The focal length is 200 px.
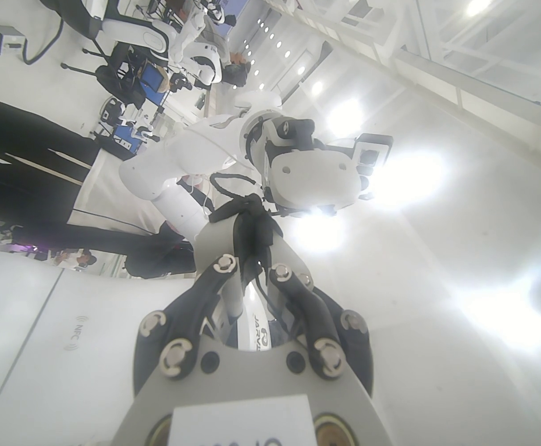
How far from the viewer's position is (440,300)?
3884mm

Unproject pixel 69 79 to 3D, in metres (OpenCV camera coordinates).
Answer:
(-2.339, -1.664, 2.124)

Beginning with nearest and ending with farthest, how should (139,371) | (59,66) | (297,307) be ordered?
(139,371), (297,307), (59,66)

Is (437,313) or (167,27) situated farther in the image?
(437,313)

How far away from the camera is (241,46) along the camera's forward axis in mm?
7946

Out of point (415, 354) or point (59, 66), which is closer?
point (59, 66)

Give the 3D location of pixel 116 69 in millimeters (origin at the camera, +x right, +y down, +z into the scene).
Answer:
(-1717, -1706, 2062)

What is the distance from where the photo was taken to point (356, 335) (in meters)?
0.075

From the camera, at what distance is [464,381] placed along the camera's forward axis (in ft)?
11.833

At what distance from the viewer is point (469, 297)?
3.714 meters

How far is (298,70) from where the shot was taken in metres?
6.910

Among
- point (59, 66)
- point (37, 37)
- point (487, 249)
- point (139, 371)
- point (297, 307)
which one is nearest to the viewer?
point (139, 371)

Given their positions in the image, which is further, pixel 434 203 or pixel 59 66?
pixel 434 203

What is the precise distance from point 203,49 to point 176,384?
231.4 cm

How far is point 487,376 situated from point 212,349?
17.967 ft

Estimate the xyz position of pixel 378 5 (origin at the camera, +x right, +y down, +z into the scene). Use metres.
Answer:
(2.523, -5.174, 4.830)

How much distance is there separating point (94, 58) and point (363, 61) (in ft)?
21.477

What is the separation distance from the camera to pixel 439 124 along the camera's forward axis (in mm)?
4411

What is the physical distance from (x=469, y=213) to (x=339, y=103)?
13.797 feet

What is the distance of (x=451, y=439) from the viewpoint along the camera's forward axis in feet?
11.557

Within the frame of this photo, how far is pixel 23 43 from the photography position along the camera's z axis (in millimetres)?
1419

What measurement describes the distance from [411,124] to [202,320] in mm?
6053

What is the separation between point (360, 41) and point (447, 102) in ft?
9.622
